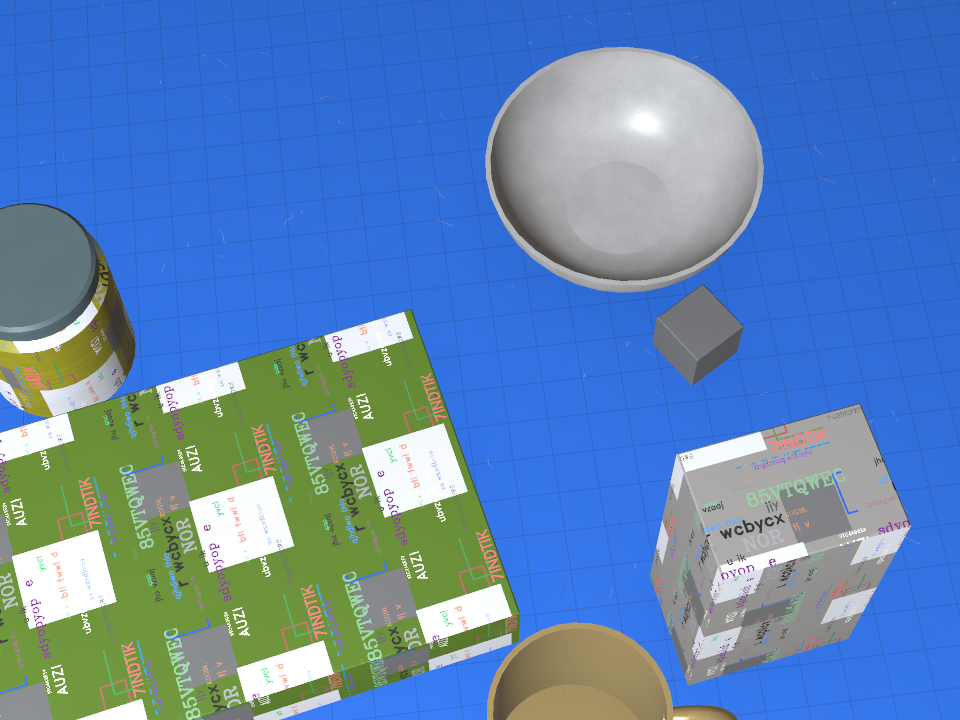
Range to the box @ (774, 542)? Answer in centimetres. 86.2 centimetres
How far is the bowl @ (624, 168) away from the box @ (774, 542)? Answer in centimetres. 35.0 centimetres
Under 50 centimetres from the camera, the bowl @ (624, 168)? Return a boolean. false
